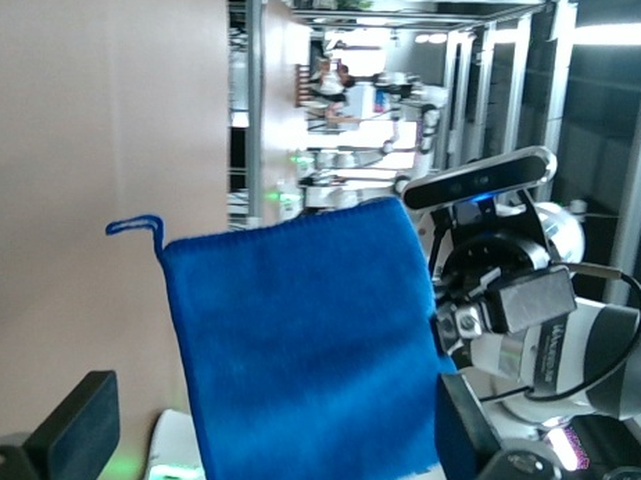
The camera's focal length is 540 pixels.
Looking through the camera, the blue cloth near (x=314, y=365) is about 8.7 inches away.
The side offset from the fingertips to the blue cloth works out to 0.5 inches to the right.
